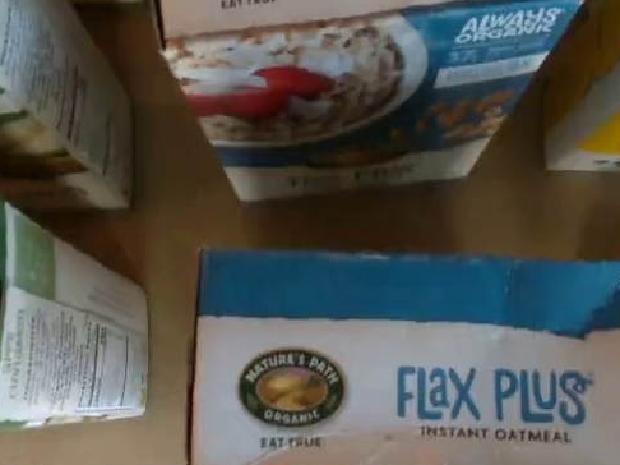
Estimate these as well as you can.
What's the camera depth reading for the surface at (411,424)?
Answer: 8.2 inches, roughly.
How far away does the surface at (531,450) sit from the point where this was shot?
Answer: Estimated at 8.1 inches.
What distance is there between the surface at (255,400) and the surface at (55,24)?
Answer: Straight line: 7.0 inches.
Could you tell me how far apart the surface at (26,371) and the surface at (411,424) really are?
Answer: That's roughly 4.5 inches.
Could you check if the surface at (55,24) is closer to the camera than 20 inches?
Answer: yep
